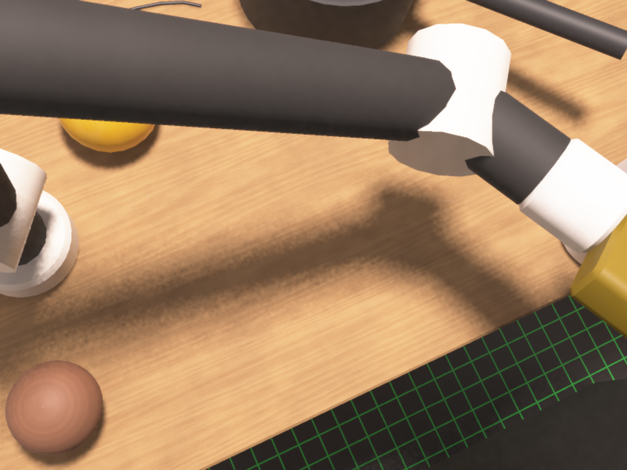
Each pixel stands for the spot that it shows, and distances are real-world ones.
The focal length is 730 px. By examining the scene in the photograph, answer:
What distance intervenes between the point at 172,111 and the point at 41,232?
270 mm

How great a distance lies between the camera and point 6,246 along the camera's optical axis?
0.467m

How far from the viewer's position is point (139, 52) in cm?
29.8

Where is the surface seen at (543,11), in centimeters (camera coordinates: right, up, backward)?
(17.8, 17.3, -56.4)

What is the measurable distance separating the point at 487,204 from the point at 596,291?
0.837 feet

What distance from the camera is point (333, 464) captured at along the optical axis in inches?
55.17

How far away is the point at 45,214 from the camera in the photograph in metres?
0.561

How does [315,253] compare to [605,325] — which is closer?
[315,253]

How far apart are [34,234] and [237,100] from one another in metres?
0.265

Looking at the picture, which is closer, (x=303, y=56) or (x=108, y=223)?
(x=303, y=56)

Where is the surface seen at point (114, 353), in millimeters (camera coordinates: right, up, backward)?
(-157, -93, -573)

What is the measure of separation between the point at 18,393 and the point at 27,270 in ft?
0.312

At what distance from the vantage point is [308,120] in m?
0.362

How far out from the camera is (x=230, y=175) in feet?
2.038

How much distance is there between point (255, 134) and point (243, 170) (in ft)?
0.115

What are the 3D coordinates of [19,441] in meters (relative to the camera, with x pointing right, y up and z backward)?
(-0.203, -0.143, -0.505)

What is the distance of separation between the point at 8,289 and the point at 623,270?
16.74 inches

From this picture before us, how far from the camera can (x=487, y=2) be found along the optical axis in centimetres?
57.8

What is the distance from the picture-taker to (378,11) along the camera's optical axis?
0.587 meters

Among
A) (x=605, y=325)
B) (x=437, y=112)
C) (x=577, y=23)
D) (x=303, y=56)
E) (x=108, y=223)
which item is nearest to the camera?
(x=303, y=56)

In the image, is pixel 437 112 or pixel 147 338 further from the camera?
pixel 147 338

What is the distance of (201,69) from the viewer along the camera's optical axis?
31.5 centimetres

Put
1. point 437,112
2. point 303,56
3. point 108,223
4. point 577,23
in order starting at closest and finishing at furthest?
point 303,56, point 437,112, point 577,23, point 108,223
